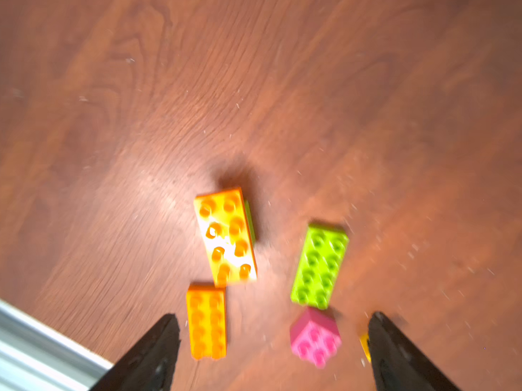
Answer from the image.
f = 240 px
### L/R offset to the pink brick near (316, 337) from the tips? In centimeters, please. Round it.
right by 3

### Looking at this frame, should the TCP go left to align with the orange brick near (206, 313)? Reply YES or NO.
YES.

### Robot self-check: advance 3cm in gripper direction; still short of the pink brick near (316, 337)? Reply YES or NO.
YES.

